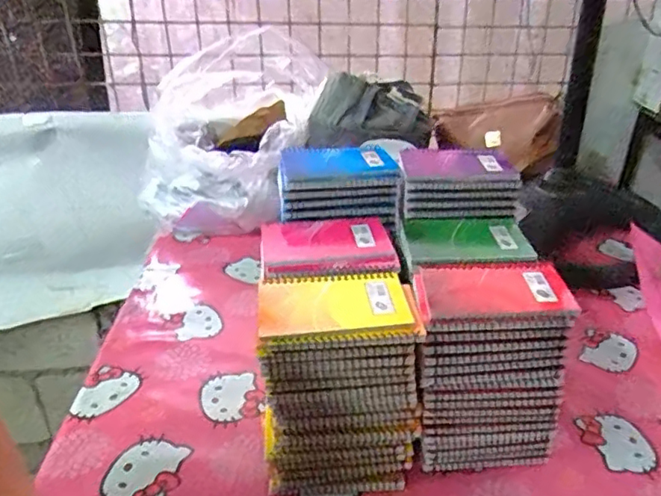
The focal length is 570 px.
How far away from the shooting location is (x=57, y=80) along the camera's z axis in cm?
107.1

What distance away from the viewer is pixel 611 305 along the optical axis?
823 millimetres

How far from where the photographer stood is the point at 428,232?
648 mm

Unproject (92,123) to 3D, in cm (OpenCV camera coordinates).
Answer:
(-45.4, -23.9, 112.8)

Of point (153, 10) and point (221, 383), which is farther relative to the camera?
point (153, 10)

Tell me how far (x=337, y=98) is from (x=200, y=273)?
1.287 ft

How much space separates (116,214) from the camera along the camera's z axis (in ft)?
3.773

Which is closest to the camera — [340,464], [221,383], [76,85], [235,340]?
[340,464]

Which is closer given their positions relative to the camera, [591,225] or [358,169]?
[358,169]

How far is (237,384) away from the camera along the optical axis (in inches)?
27.18

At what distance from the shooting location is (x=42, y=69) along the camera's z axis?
1.067m

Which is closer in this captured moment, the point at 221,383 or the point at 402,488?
the point at 402,488

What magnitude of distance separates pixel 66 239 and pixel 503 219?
89.1cm

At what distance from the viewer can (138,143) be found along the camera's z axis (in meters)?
1.112

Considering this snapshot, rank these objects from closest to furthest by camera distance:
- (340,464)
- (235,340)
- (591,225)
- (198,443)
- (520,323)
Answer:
(520,323)
(340,464)
(198,443)
(235,340)
(591,225)

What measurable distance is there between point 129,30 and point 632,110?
0.988 metres

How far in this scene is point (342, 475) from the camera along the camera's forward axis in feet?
1.818

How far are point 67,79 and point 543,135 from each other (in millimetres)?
860

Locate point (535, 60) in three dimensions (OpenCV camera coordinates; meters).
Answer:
(0.413, -0.379, 1.128)

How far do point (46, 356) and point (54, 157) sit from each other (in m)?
0.438

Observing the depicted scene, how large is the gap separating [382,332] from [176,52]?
763 mm

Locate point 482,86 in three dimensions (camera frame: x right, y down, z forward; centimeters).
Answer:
(31.1, -33.1, 115.1)

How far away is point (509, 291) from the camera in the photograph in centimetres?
53.8
